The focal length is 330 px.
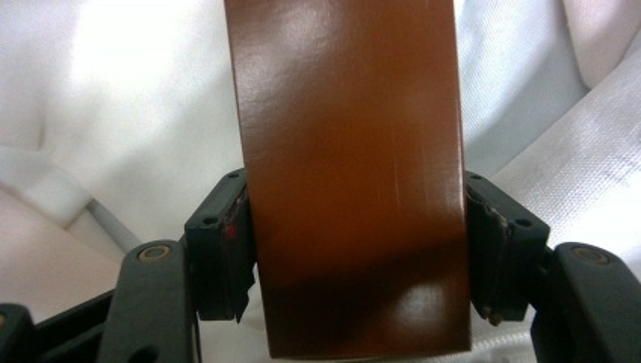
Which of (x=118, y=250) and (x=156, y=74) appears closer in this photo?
(x=156, y=74)

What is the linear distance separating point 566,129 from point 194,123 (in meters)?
0.138

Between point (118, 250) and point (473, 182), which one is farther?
point (118, 250)

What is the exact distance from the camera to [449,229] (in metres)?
0.071

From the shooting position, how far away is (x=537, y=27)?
12.4 centimetres

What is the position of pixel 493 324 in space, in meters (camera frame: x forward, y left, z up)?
(0.075, -0.040, -0.033)

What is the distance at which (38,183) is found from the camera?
0.470 feet

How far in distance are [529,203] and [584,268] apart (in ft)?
0.153

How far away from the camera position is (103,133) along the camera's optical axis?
14.1 cm

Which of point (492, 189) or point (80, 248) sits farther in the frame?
point (80, 248)

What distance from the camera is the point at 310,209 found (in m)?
0.073

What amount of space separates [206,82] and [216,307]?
9.7 cm

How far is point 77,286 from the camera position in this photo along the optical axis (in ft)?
0.435

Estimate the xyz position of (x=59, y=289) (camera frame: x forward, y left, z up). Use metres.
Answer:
(0.129, 0.103, -0.043)

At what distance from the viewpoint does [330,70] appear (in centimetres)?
6.9

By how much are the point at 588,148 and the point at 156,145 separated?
0.160 metres

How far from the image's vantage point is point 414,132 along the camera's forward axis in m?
0.069

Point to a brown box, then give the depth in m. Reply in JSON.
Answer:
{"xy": [348, 173], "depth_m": 0.071}
